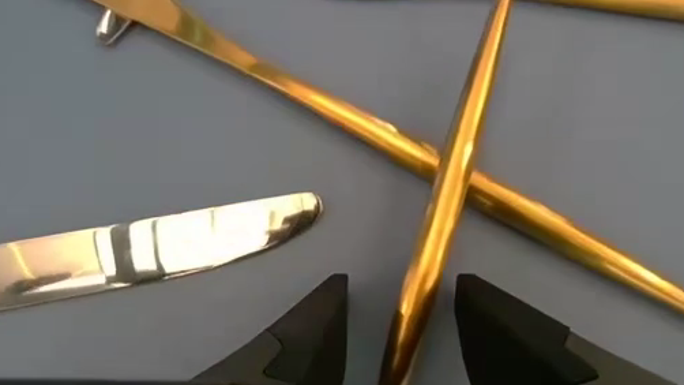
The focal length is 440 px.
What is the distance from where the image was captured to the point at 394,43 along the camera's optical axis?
13.3 centimetres

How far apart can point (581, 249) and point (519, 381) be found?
0.167ft

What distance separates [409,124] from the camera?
0.405 ft

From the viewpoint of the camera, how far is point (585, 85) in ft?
0.417

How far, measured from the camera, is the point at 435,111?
125 mm

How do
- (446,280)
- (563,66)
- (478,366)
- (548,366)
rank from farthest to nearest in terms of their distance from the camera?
(563,66)
(446,280)
(478,366)
(548,366)

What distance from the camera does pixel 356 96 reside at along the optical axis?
127 millimetres

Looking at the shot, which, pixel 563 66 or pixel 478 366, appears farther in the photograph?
pixel 563 66

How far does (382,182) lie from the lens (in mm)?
118

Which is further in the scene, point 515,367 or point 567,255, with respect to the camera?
point 567,255

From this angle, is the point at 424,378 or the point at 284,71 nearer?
the point at 424,378

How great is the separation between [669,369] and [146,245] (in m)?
0.132

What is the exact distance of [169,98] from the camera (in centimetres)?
12.8

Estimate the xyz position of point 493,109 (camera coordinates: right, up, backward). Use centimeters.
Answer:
(4.3, 2.3, -12.5)

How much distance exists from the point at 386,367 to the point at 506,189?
5.4 cm

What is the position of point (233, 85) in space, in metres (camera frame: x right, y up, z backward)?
(-0.031, 0.030, -0.129)

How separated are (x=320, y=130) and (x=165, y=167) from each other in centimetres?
4.3

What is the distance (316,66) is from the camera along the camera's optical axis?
0.130 meters

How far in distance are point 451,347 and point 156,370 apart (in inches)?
2.78

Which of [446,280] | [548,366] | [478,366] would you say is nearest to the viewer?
[548,366]

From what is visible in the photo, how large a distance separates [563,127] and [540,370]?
0.081 m

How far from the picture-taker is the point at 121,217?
116 mm

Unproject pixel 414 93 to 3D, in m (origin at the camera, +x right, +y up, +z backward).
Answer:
(0.021, 0.028, -0.127)
